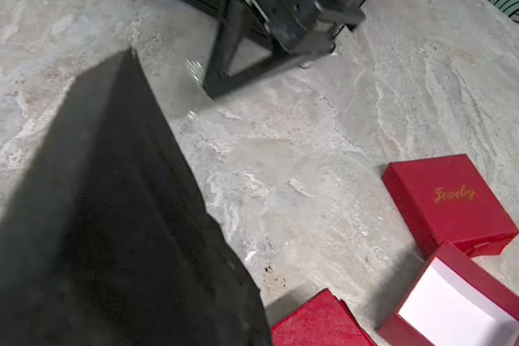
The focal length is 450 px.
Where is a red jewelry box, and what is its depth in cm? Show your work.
Pixel: (447, 204)
Edge pixels: (423, 159), (478, 254)
Size in the image = sqrt((478 - 423)**2 + (254 - 159)**2) = 110 px
Real size ~ 9.1 cm
Depth = focal length * real size / size in the image = 450 * 9.1 / 110 = 37.2 cm
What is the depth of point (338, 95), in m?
0.469
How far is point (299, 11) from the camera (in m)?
0.279
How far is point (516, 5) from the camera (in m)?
0.692
